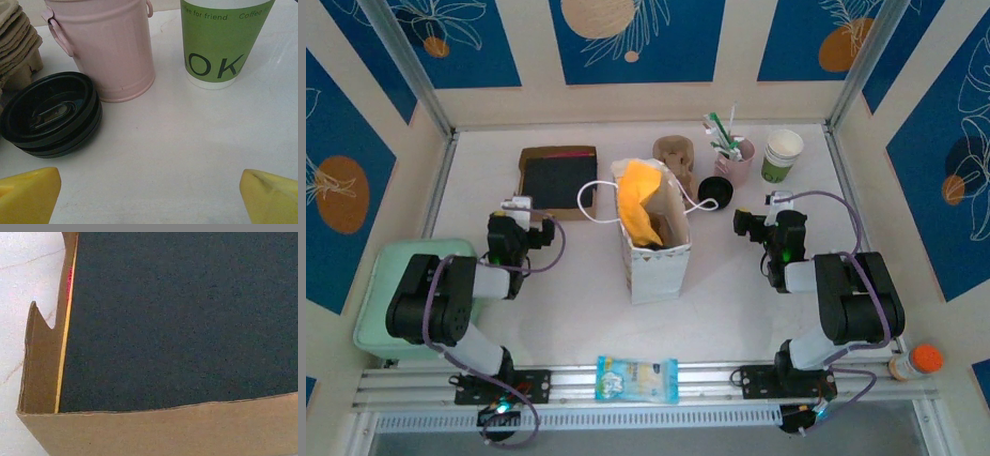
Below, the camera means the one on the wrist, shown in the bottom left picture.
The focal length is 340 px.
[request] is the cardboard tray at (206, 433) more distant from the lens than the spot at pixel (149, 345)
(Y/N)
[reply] N
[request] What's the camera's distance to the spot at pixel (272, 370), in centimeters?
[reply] 16.7 centimeters
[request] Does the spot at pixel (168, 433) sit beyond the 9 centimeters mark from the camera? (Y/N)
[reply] Y
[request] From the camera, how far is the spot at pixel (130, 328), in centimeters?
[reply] 18.9 centimeters
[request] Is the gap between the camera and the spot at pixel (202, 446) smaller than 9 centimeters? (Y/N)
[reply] N
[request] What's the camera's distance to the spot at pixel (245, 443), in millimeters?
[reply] 139 millimeters
